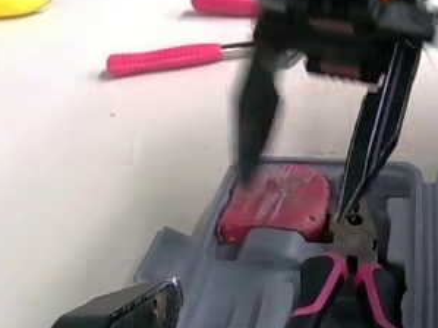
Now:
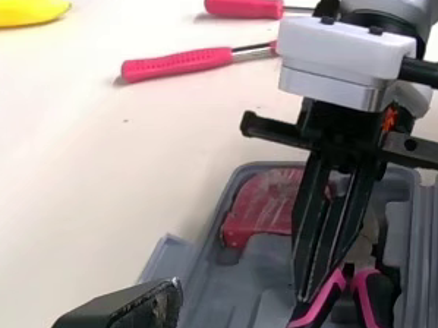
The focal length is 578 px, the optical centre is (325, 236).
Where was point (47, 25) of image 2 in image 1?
[26, 18]
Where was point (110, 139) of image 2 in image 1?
[97, 133]
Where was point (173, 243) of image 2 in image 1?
[169, 238]
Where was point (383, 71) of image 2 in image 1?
moved
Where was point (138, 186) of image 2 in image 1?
[128, 181]
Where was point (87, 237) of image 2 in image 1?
[76, 232]
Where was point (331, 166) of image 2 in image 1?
moved
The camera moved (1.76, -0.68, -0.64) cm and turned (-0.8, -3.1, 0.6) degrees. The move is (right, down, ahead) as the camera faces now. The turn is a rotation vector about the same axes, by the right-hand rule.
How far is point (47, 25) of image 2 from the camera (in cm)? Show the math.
Match in image 1: (26, 18)
Lens distortion: too large to triangulate
Depth ≈ 63.8 cm
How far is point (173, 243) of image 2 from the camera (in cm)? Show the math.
Match in image 1: (169, 238)
Lens distortion: small
Without the rotation = (169, 238) rotated by (0.8, 3.1, -0.6) degrees = (202, 231)
Shift in x = 202 - 173 = 29 px
Pixels from centre = 202 - 325 = -123 px
Depth = (focal length * move right - pixels from centre * move ahead) / shift = (578 * 1.76 - (-123) * (-0.64)) / 29 = (1017.28 - 78.72) / 29 = 938.56 / 29 = 32.4 cm
